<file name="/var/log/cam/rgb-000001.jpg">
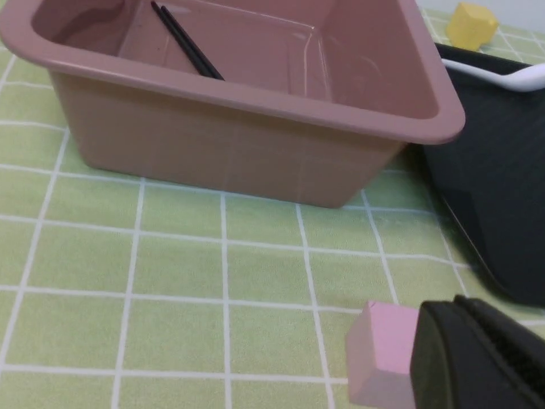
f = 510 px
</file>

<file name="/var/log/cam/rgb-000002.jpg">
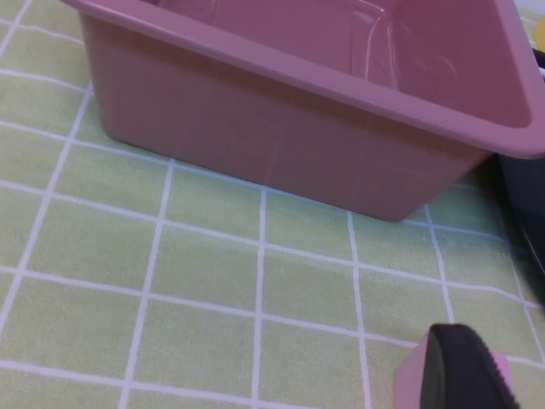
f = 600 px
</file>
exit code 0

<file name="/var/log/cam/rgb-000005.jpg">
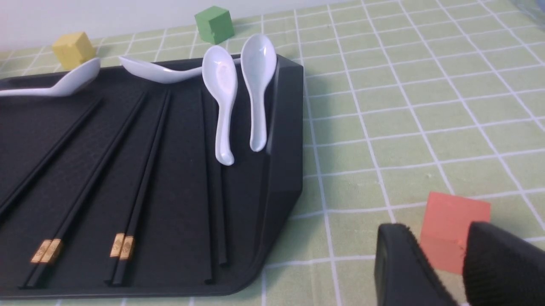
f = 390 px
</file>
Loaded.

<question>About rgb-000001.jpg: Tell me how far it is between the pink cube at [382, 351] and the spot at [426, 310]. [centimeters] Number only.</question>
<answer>11.6</answer>
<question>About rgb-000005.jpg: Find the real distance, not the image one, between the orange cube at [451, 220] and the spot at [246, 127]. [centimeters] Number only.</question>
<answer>21.9</answer>
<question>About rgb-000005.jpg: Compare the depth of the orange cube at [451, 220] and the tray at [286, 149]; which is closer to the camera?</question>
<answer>orange cube</answer>
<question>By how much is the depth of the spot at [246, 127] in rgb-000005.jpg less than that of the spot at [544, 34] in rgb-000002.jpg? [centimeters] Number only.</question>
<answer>15.8</answer>
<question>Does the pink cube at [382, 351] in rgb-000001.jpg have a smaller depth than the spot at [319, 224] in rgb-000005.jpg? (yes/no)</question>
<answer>yes</answer>
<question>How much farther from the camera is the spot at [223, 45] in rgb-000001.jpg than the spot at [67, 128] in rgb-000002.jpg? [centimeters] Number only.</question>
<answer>14.1</answer>
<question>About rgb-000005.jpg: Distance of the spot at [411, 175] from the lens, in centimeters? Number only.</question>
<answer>31.9</answer>
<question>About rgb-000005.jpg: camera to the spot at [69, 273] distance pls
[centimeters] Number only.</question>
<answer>29.8</answer>
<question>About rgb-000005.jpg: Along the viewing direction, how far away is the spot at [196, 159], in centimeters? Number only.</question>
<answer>37.1</answer>
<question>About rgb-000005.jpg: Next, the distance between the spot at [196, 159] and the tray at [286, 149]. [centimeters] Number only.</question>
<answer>9.7</answer>
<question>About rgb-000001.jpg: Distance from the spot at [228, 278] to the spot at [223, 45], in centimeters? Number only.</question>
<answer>24.4</answer>
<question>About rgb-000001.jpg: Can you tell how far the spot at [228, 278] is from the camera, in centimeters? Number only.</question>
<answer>26.8</answer>
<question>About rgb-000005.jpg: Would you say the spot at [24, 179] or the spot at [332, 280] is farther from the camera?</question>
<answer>spot at [24, 179]</answer>
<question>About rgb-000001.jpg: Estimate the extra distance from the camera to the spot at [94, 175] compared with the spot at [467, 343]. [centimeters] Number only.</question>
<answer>19.6</answer>
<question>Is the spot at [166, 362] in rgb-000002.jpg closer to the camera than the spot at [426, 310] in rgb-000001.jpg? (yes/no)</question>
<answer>no</answer>
